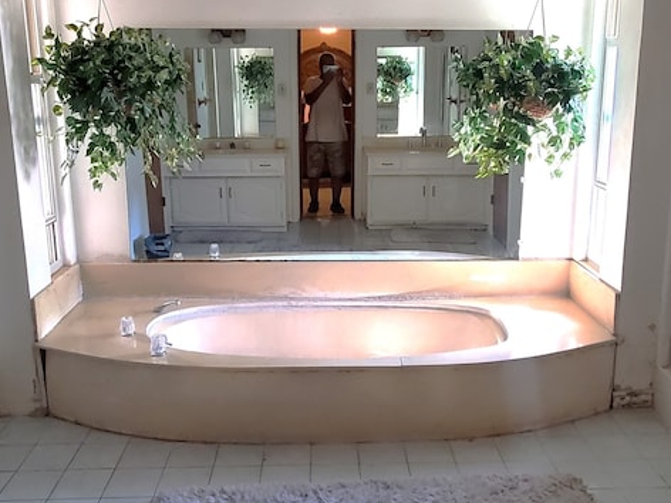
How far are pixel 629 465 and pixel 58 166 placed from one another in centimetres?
276

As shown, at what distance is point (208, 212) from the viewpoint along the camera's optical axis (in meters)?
3.56

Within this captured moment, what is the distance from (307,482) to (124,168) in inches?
68.2

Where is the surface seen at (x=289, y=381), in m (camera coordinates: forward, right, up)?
(2.76, -0.18, -0.51)

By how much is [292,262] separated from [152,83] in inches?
43.6

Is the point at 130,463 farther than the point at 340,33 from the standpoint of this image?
No

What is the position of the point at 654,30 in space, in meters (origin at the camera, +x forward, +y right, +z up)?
(2.70, 1.26, 0.87)

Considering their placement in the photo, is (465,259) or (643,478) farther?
(465,259)

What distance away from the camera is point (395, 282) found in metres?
3.47

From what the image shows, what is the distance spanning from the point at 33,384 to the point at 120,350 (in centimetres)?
46

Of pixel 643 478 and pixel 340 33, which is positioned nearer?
pixel 643 478

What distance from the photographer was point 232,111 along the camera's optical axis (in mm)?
3422

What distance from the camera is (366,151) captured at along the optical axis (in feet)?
11.5

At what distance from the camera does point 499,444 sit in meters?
2.81

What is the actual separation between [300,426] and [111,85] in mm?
1580

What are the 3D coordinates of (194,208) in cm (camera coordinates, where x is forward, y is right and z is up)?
(355, -72, 22)

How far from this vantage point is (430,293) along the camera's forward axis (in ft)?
11.4

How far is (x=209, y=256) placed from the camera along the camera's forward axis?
356 centimetres

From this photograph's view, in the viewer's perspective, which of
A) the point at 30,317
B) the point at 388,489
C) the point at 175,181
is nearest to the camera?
the point at 388,489

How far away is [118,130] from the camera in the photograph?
115 inches

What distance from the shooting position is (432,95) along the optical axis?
3368mm

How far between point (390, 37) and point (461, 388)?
166 centimetres

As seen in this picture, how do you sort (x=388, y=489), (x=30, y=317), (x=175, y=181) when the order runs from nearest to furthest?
(x=388, y=489)
(x=30, y=317)
(x=175, y=181)
